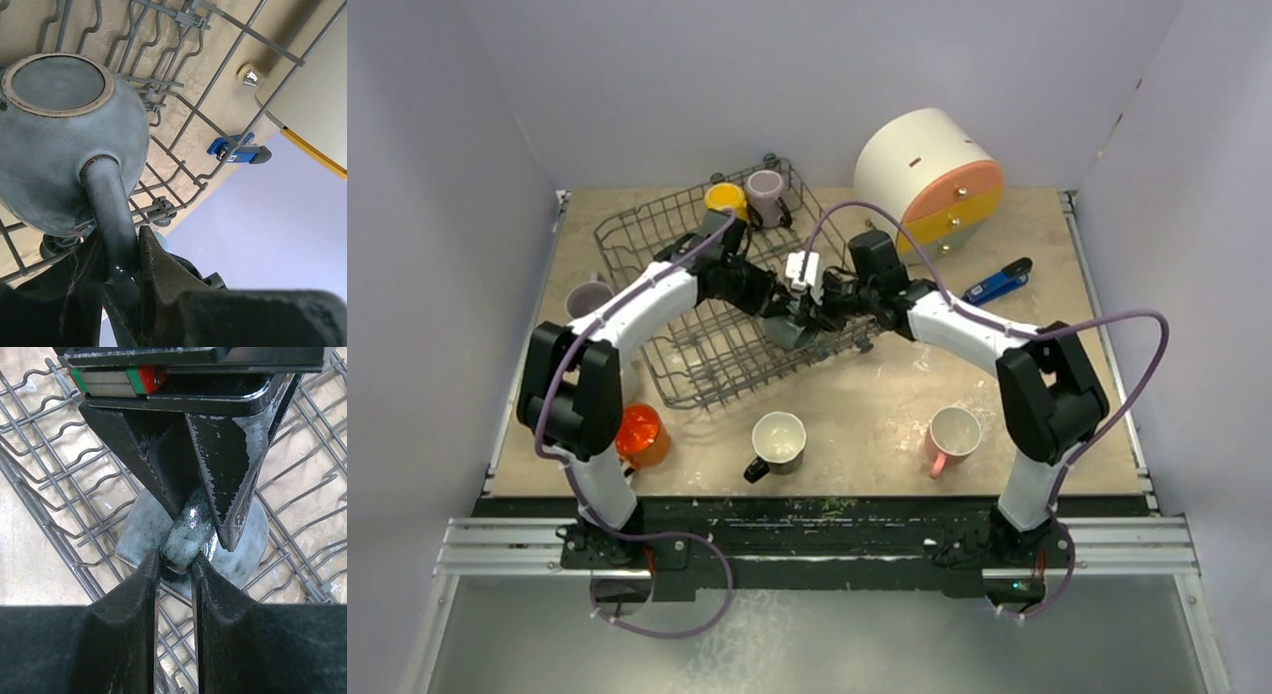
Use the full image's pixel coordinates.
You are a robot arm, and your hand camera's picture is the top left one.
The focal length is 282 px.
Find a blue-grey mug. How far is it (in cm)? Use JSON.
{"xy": [47, 145], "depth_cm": 11.9}
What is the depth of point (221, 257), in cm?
71.9
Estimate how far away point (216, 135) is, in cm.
47.1
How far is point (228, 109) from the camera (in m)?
0.423
